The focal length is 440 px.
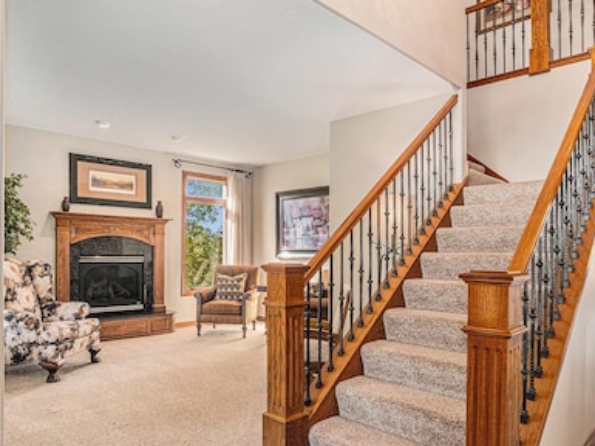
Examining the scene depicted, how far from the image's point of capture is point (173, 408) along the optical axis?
3.19 meters

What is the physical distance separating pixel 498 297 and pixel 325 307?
3784 mm

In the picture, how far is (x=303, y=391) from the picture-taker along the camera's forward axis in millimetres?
2359

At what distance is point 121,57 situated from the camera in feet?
11.4

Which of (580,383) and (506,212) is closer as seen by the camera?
(580,383)

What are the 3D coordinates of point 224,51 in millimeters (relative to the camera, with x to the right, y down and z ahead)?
(-526, -1238, 3317)

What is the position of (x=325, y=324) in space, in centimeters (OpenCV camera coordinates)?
(35, 128, 543)

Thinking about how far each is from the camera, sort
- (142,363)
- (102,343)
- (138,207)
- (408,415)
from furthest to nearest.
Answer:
(138,207) → (102,343) → (142,363) → (408,415)

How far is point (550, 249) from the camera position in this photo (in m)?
2.34

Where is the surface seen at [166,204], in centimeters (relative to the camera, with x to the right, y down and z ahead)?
(-203, -27, 692)

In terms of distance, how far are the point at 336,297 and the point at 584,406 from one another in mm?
2881

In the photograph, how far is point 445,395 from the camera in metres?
2.33

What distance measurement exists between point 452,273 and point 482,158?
6.73 feet

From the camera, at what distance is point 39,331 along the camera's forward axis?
388 centimetres

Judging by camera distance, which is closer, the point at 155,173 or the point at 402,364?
the point at 402,364

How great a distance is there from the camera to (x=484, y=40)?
17.1 ft

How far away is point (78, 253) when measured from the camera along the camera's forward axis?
586 centimetres

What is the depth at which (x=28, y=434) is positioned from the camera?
108 inches

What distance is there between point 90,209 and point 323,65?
4.15 m

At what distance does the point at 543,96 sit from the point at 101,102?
14.3 feet

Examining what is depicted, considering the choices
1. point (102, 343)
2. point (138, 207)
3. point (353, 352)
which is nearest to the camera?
point (353, 352)

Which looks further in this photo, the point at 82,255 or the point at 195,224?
the point at 195,224

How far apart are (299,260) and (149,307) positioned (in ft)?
8.08
